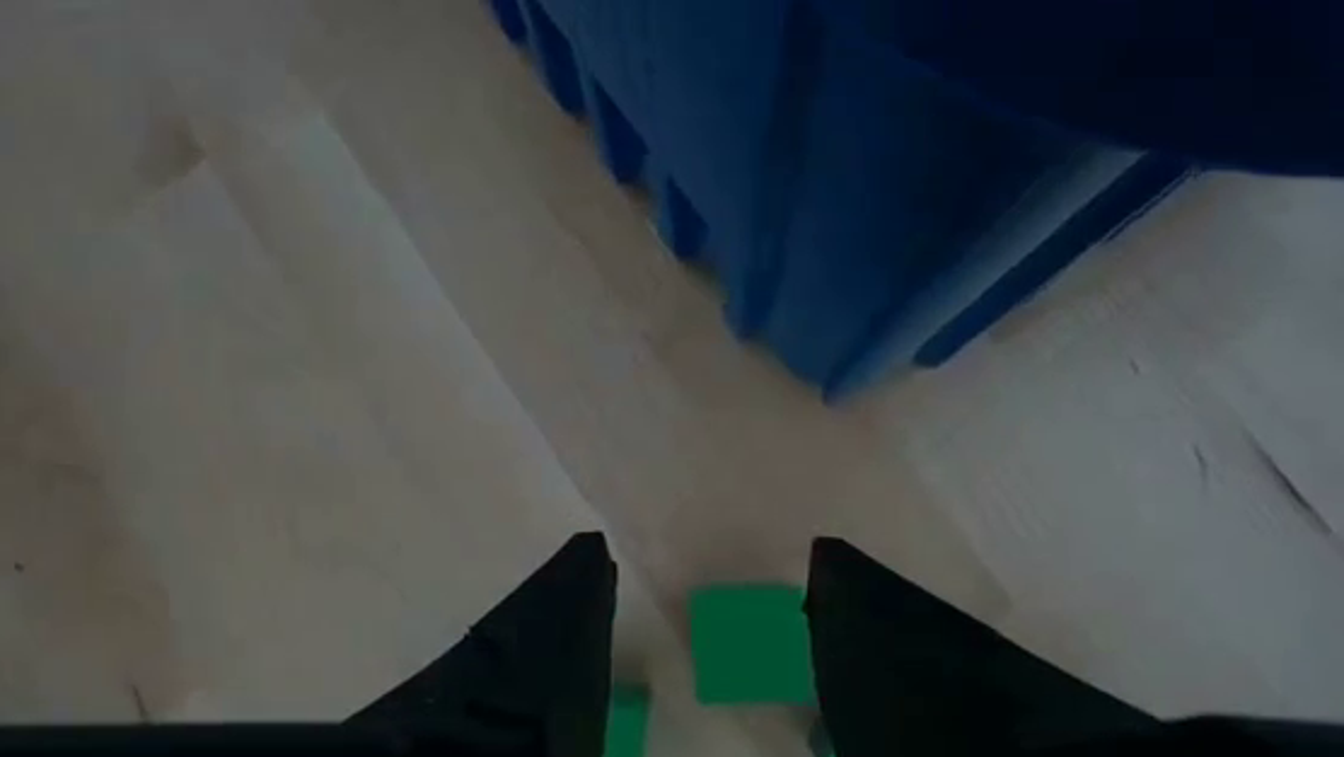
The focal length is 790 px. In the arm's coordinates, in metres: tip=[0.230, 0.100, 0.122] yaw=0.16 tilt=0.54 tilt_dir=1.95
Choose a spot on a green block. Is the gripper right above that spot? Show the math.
Green block: at (748, 615)
Where the gripper would land: (729, 572)
Offset right in the picture ≈ 0.005 m
Offset up in the picture ≈ -0.011 m
Picture right, in the arm's axes = (cos(yaw), sin(yaw)) = (cos(0.16), sin(0.16)) = (0.987, 0.159)
Picture up, in the arm's axes = (-sin(yaw), cos(yaw)) = (-0.159, 0.987)
Move = offset right * picture right + offset up * picture up = 0.005 * (0.987, 0.159) + (-0.011) * (-0.159, 0.987) = (0.007, -0.010) m
Goal = tip + move = (0.230, 0.100) + (0.007, -0.010) = (0.237, 0.090) m
Distance to move = sqrt(0.007^2 + (-0.010)^2) = 0.012 m
Lined up (within 0.02 m)? 0.012 < 0.02, so yes
